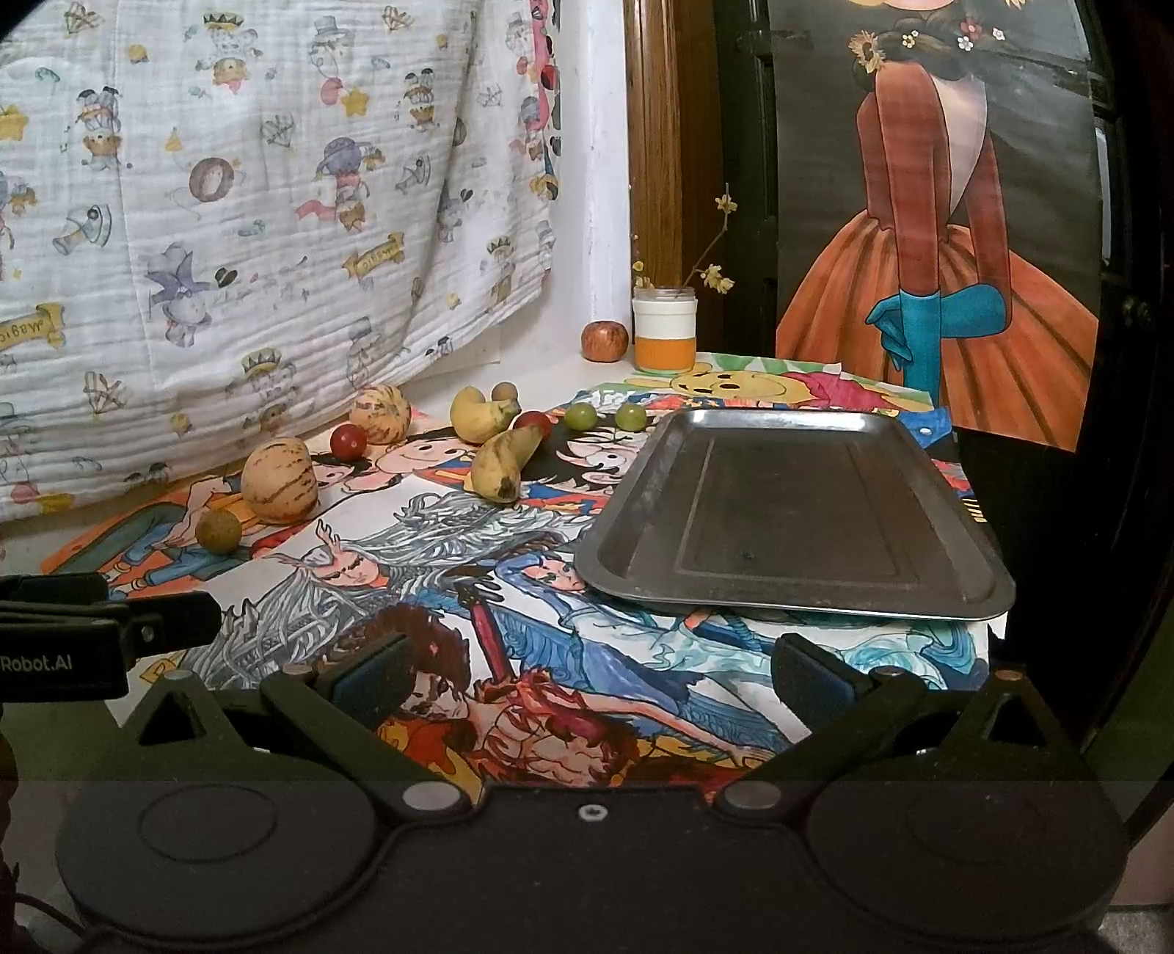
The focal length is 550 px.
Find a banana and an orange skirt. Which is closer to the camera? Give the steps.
Banana: pixel (478, 419), depth ~ 40.6 cm
Orange skirt: pixel (1021, 382), depth ~ 69.4 cm
Depths: 40.6 < 69.4
Closer: banana
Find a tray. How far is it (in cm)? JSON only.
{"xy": [760, 511], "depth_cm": 30.6}
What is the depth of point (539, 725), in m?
0.164
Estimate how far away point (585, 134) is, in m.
0.677
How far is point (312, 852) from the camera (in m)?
0.042
